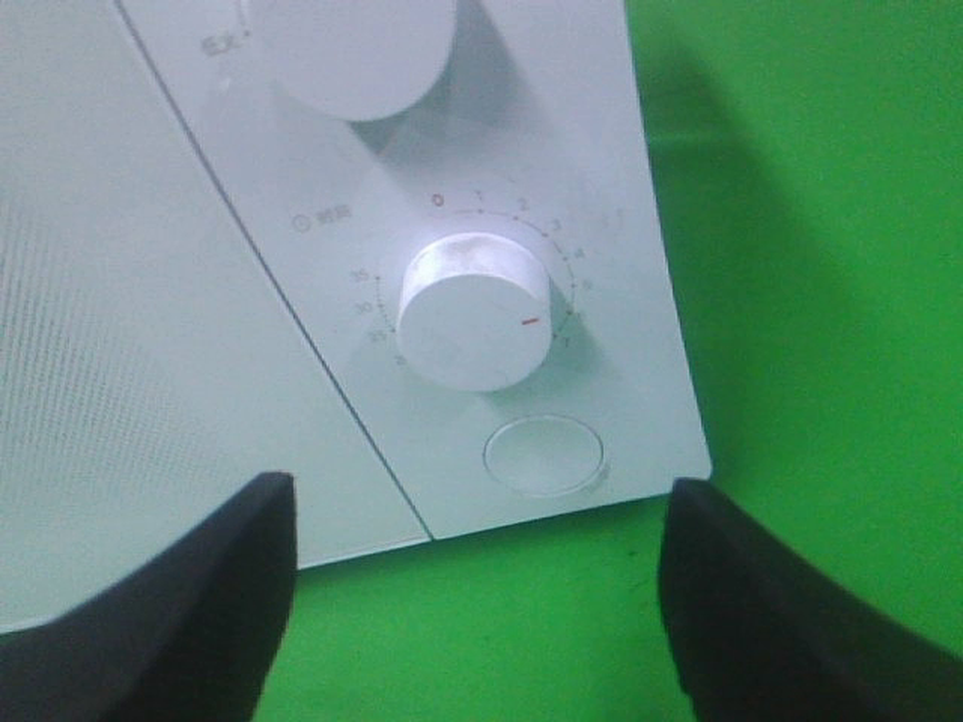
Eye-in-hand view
Question: A scanner reads this picture one horizontal line at a time, beginning with the bottom line. Which of the numbered timer knob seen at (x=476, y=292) or the round button seen at (x=546, y=455) does it reach first?
Answer: the round button

Question: If you crop this photo from the top edge downward, is the round button seen at (x=546, y=455) the last of the two to be cut away, compared with the numbered timer knob?
Answer: yes

